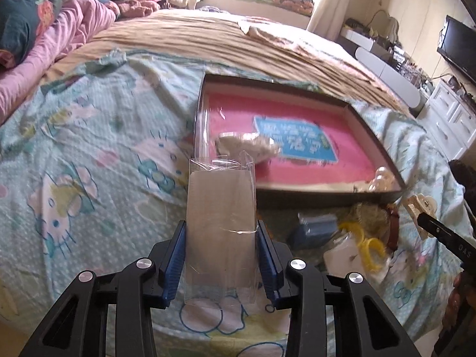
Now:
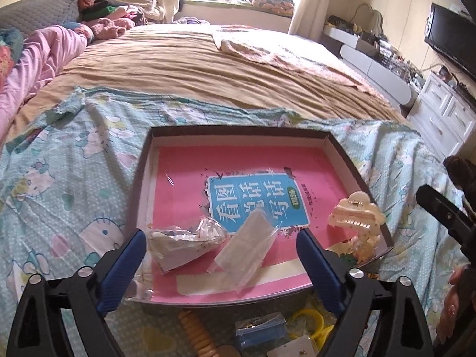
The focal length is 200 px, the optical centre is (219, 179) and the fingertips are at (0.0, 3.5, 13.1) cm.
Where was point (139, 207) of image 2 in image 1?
[199, 127]
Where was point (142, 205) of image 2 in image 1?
[201, 127]
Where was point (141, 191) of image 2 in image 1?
[200, 117]
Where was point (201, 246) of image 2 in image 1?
[261, 151]
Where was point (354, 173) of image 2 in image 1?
[370, 135]
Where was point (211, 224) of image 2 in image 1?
[267, 138]
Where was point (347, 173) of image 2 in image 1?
[364, 135]
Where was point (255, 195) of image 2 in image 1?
[293, 133]
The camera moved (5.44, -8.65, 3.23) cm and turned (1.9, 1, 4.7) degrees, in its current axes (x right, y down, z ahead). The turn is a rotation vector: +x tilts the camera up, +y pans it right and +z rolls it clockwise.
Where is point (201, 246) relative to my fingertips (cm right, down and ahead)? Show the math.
In image 1: (261, 151)
Lens distortion: small
Without the rotation = (261, 151) rotated by (-1.9, -1, -4.7) degrees = (255, 155)
Parallax in y = 155 - 246 = -91 px
Pixels from centre = 155 - 179 = -24 px
Depth = (focal length * move down - pixels from centre * move ahead) / parallax = (200 * (-8.65) - (-24) * 3.23) / (-91) = (-1730 - (-77.52)) / (-91) = -1652.48 / (-91) = 18.2 cm
Right of the camera: about -1.7 cm
Down from the camera: about 6.4 cm
From the fingertips = (right, down, depth) - fingertips = (-1.7, 6.4, 18.2) - (0.0, 3.5, 13.1) = (-1.7, 2.9, 5.1) cm
Would the fingertips close on that exact spot? no
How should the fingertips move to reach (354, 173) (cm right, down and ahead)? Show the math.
In image 1: (370, 135)
Lens distortion: too large to triangulate
Estimated depth: about 25.8 cm
Right of the camera: about 20.7 cm
Down from the camera: about -0.9 cm
From the fingertips = (right, down, depth) - fingertips = (20.7, -0.9, 25.8) - (0.0, 3.5, 13.1) = (20.7, -4.4, 12.7) cm
Would the fingertips close on that exact spot? no
